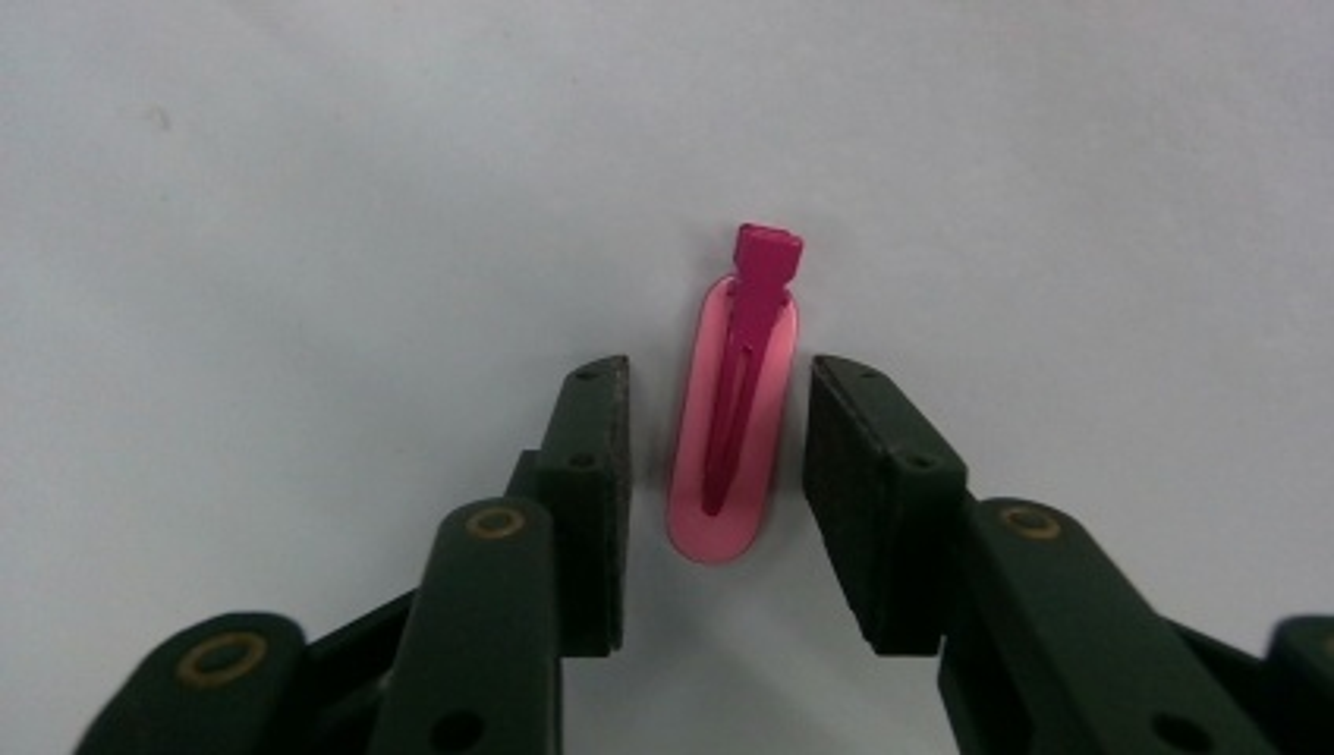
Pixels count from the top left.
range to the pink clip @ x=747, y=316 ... 4 in
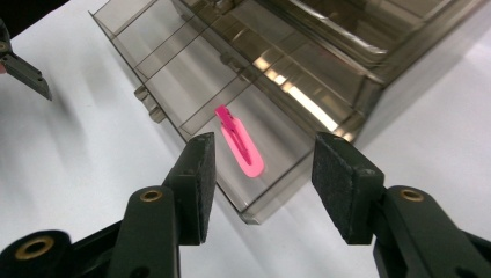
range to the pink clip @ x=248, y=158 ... 6 in
